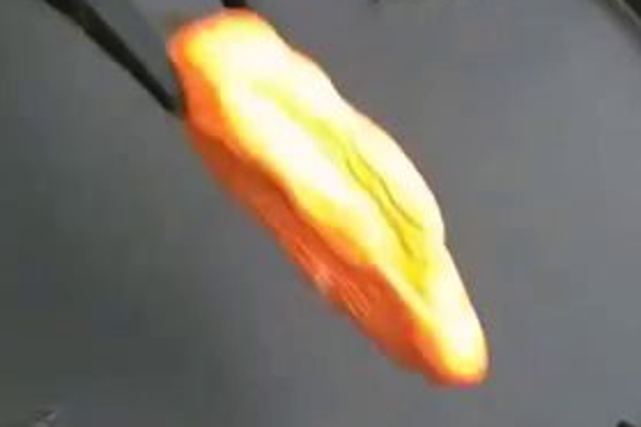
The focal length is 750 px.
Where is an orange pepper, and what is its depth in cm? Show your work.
Pixel: (304, 159)
Opposite edges: (286, 244), (395, 146)
Size in pixels = sqrt((395 - 286)**2 + (244 - 146)**2) = 147 px
Real size ~ 3.5 cm
Distance from the camera = focal length * real size / size in pixels = 750 * 3.5 / 147 = 17.9 cm
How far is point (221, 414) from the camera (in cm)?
27.4
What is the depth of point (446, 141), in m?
0.372
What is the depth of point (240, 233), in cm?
32.2
